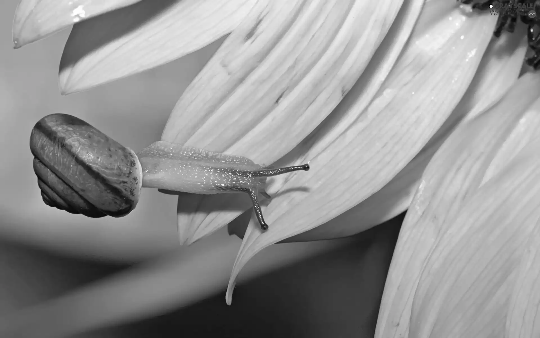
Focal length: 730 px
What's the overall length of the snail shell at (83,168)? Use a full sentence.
The estimate for the length of the snail shell at (83,168) is 1.8 cm.
